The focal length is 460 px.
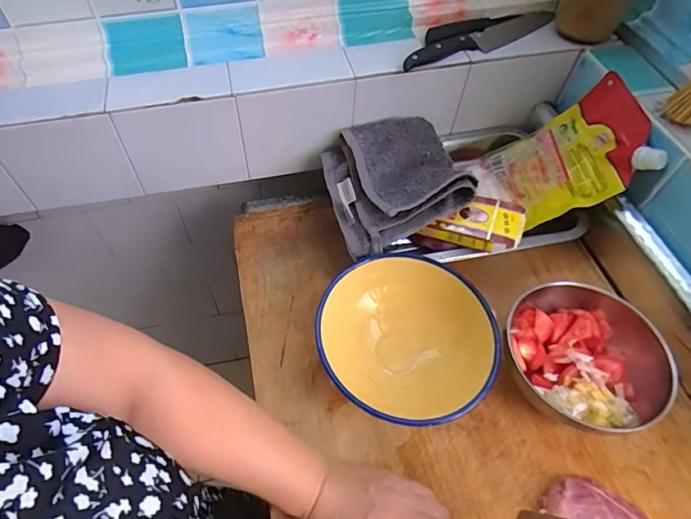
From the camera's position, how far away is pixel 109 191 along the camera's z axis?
0.610 m

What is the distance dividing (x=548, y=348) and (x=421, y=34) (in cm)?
40.9

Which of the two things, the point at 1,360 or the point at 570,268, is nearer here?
the point at 1,360

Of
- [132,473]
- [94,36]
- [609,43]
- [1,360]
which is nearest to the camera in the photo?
[1,360]

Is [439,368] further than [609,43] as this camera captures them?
No

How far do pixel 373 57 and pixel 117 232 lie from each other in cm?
54.5

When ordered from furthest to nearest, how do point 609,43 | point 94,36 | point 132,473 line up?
point 609,43 → point 94,36 → point 132,473

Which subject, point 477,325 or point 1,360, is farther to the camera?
point 477,325

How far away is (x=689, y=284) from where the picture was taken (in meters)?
0.518

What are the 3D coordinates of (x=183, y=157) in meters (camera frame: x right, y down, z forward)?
(-0.217, -0.137, 0.594)

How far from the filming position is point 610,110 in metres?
0.566

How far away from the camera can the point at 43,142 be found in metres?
0.521

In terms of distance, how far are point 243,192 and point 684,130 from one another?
0.603m

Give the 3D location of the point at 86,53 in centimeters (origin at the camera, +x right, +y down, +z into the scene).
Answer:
(-32.5, -25.8, 53.5)

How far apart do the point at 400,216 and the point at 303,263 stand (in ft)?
0.468

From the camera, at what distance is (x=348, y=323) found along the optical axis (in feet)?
1.664

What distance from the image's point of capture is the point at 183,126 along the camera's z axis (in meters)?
0.551

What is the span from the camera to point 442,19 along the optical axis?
0.599 m

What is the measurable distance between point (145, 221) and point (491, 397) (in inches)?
24.31

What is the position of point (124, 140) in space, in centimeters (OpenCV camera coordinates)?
(-27.7, -14.9, 54.6)

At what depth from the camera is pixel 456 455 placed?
487mm

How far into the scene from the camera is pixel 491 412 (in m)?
0.508

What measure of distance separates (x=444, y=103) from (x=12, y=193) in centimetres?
58.5
